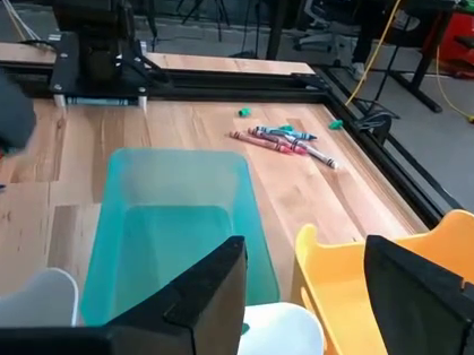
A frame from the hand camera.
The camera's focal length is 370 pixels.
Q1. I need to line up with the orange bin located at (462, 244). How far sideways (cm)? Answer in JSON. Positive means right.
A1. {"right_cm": 17.0}

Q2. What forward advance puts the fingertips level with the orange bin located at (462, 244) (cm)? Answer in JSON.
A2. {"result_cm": 21.9}

